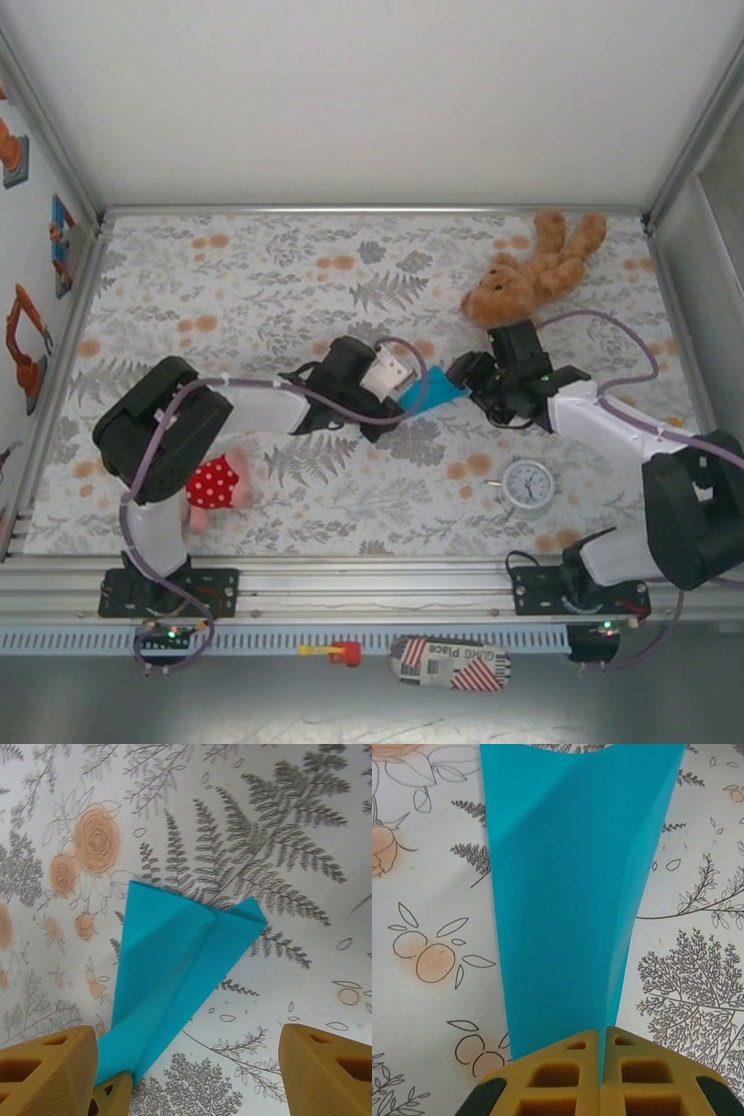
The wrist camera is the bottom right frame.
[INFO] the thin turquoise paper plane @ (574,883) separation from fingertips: 58mm.
